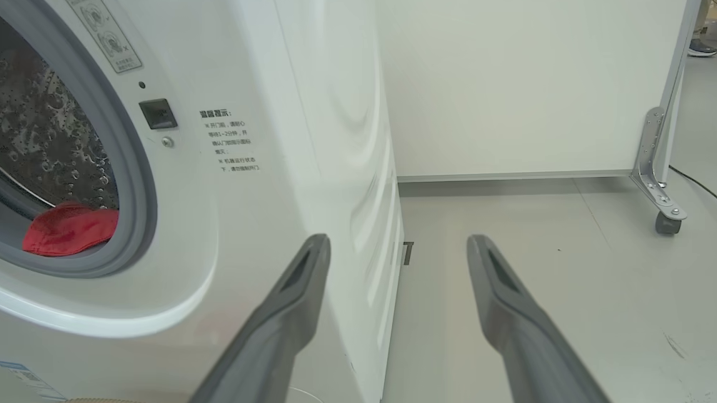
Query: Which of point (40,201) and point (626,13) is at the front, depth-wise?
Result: Point (40,201).
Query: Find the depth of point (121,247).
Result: Roughly 0.333 metres.
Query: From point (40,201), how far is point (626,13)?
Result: Roughly 0.963 metres.
